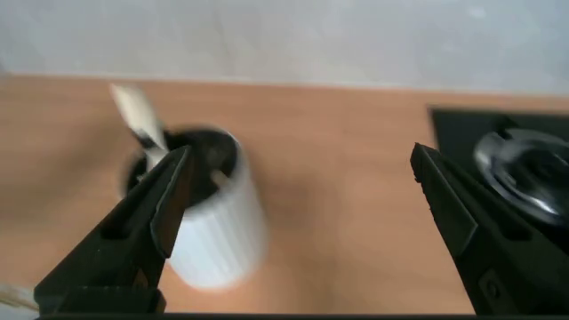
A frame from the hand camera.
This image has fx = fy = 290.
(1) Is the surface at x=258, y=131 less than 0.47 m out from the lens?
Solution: No
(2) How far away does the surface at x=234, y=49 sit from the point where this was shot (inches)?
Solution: 29.1 in
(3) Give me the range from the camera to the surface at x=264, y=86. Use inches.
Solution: 31.2 in
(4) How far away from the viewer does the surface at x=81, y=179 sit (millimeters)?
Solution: 651 mm
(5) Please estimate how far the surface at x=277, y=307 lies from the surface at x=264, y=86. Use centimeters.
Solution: 55.6 cm
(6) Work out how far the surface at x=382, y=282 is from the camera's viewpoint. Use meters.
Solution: 0.438 m
